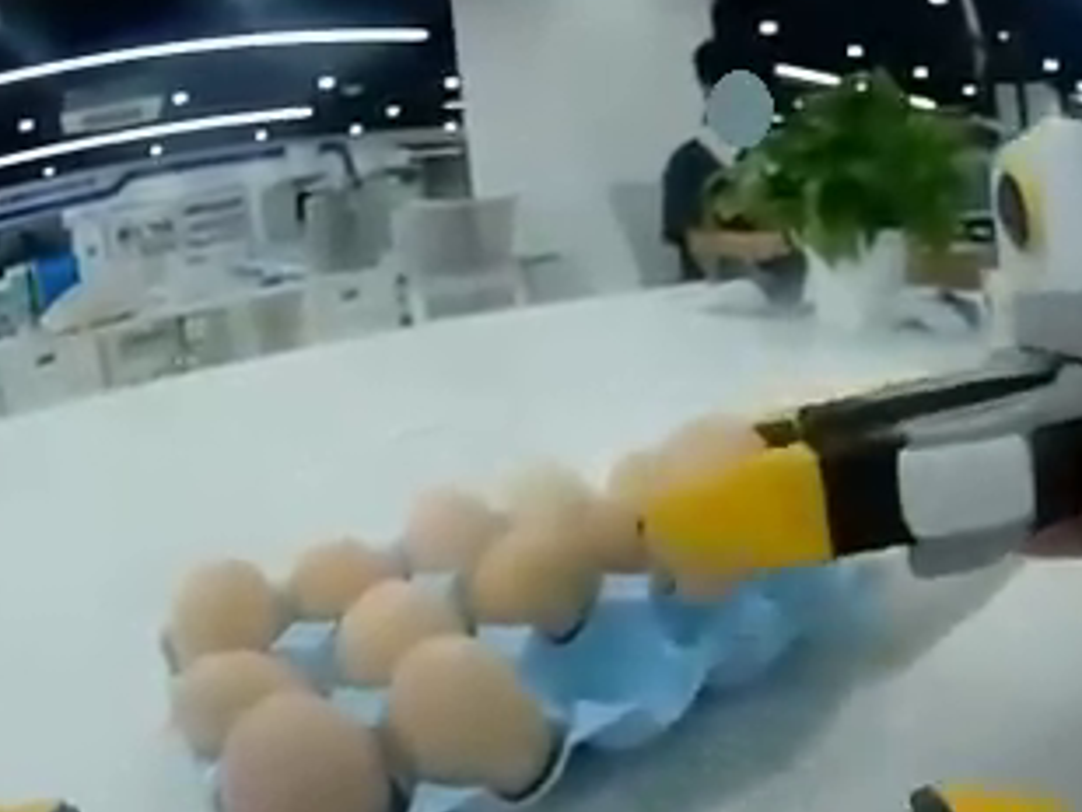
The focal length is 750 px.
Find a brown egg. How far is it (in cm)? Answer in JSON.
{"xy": [463, 726], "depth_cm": 17.0}
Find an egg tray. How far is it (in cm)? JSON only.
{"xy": [628, 677], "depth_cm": 21.9}
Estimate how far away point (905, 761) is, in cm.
18.8
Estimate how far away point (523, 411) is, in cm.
62.3
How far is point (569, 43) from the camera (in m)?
3.245
